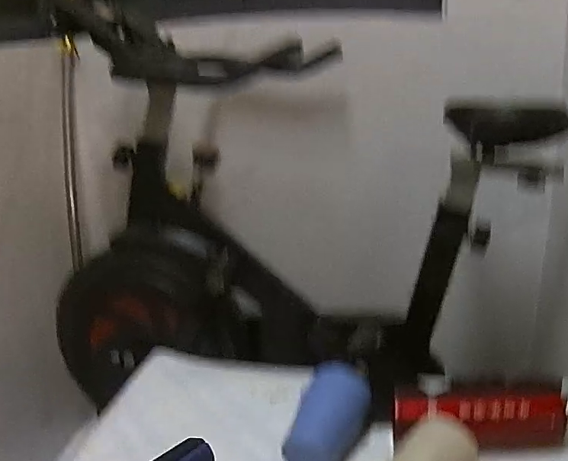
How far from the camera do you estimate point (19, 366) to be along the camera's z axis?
1.157 metres

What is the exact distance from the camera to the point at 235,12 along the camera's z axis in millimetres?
1297

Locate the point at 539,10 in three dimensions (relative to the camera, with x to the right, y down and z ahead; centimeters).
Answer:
(51.5, -48.9, 106.7)

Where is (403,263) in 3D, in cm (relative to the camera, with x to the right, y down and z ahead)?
(27.4, 7.4, 129.1)

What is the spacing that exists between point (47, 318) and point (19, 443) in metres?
0.296

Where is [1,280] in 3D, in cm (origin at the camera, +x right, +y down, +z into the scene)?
(-61.2, 8.6, 111.4)

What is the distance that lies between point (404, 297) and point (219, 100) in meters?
0.629

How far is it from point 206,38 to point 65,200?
0.511 meters

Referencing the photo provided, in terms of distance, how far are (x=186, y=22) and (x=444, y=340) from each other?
3.231 feet

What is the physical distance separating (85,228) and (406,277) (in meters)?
0.819

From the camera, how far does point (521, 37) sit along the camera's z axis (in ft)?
3.592

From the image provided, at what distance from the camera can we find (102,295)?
114.6 centimetres

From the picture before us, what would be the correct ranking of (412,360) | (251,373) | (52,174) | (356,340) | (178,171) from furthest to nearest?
(52,174), (178,171), (412,360), (356,340), (251,373)

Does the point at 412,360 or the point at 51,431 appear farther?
the point at 51,431

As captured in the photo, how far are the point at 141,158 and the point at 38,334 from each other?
19.79 inches

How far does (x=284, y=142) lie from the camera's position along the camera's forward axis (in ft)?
4.188

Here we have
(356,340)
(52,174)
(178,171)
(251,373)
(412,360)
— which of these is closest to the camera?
(251,373)

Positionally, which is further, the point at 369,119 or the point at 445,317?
the point at 445,317

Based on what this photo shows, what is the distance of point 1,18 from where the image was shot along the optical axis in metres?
1.232

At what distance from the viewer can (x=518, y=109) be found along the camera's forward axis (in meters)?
0.794

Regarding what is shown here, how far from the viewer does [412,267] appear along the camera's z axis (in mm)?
1290

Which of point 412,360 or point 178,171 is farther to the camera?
point 178,171

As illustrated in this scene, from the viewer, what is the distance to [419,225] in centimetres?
125.8
